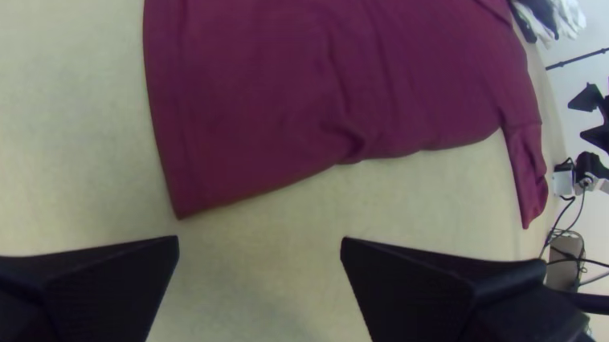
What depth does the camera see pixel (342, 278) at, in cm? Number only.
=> 18.1
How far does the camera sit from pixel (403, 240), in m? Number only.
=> 0.207
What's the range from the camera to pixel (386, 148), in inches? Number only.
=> 7.7
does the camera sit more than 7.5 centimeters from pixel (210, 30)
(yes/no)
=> Yes.
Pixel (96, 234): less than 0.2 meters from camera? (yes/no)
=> Yes.
